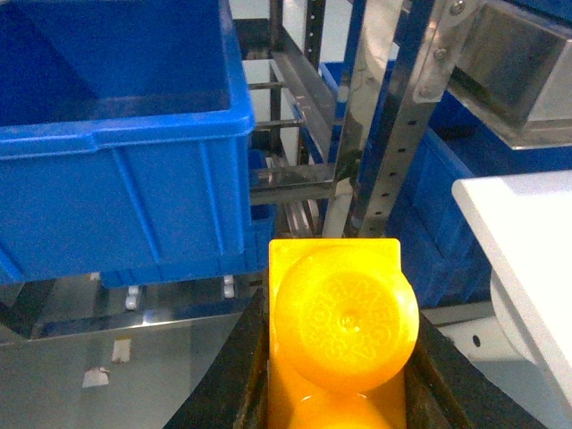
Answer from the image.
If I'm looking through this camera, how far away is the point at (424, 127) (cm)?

46.0 centimeters.

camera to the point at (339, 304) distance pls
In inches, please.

2.7 inches.

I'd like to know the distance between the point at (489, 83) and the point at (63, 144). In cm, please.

40.9 centimeters.

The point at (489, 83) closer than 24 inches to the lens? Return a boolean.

True

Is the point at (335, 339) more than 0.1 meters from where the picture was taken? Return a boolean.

False

